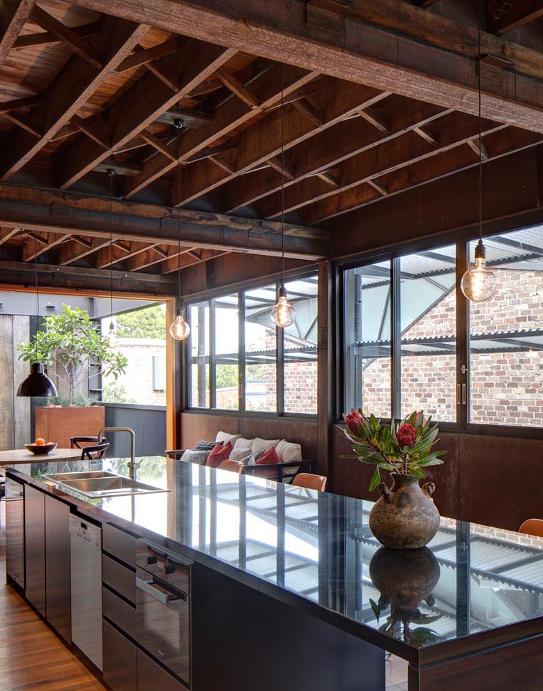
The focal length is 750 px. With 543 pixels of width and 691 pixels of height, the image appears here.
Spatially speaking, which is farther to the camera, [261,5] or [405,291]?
[405,291]

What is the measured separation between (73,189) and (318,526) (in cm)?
410

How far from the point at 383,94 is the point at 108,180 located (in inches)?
127

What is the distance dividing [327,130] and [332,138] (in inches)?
5.8

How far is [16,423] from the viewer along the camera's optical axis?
13340 mm

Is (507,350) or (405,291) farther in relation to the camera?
(405,291)

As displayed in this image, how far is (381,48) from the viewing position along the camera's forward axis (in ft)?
9.28

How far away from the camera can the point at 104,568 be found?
3396 mm

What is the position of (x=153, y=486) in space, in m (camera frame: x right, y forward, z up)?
(-0.62, 4.12, -0.75)

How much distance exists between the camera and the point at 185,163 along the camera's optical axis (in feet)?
16.9

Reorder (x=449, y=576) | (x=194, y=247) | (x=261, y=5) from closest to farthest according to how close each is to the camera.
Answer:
(x=449, y=576) → (x=261, y=5) → (x=194, y=247)

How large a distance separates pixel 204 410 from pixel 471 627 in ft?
28.5

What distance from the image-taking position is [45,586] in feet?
14.8

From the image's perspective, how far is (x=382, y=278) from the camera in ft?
21.7

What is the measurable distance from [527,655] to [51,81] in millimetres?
3919

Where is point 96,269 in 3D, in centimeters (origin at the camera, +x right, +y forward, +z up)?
(-213, 975, 95)

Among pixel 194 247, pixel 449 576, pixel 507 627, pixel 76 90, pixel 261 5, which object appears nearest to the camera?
pixel 507 627

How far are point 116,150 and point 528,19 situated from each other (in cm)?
271

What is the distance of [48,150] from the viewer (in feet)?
18.8

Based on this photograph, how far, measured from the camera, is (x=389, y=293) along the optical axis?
649 centimetres

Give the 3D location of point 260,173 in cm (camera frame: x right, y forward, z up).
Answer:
(-7, 620, 141)

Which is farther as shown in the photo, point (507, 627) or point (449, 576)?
point (449, 576)

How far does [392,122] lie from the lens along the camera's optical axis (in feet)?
14.1
